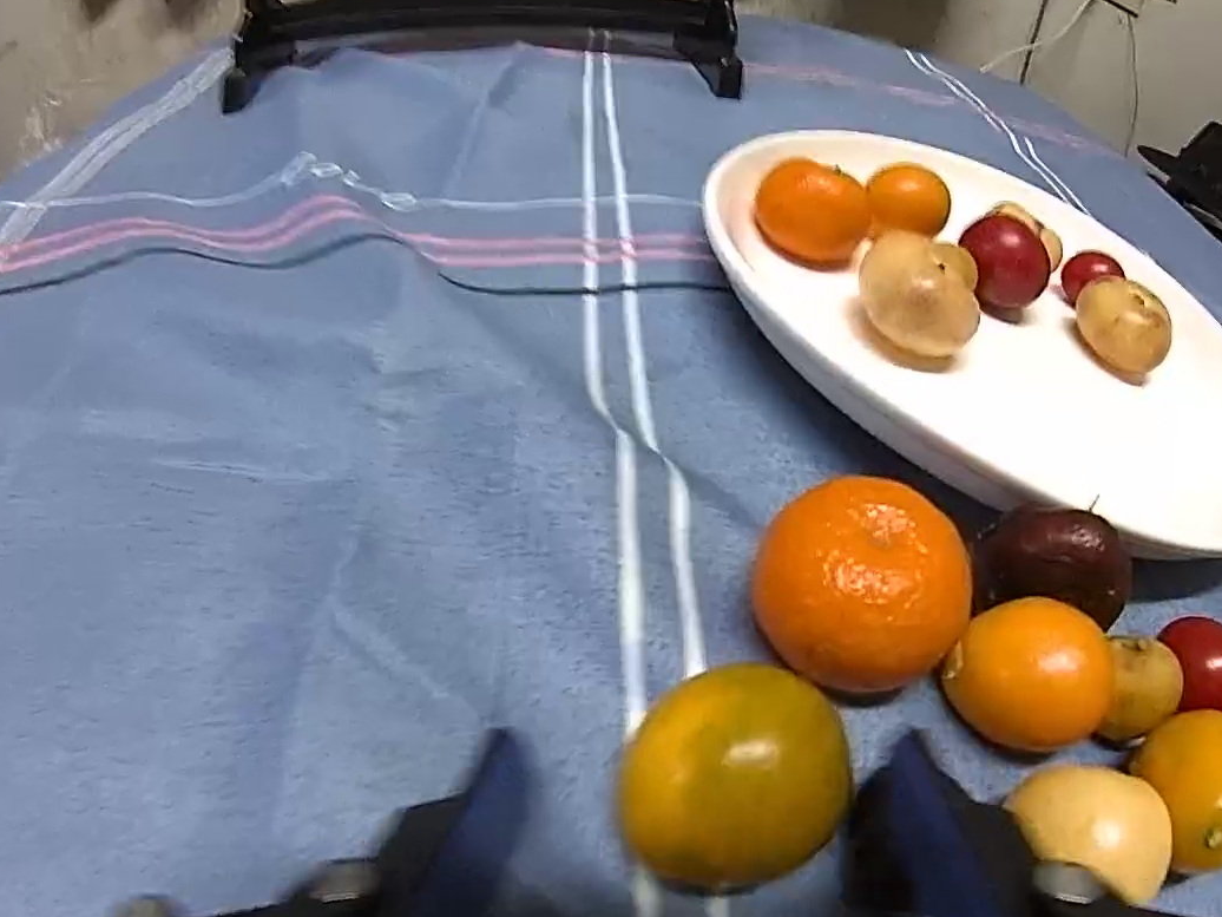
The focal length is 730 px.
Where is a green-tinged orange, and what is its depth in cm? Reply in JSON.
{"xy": [733, 773], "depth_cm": 10.8}
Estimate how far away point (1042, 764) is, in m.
0.15
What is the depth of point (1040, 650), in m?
0.14
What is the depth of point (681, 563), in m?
0.16
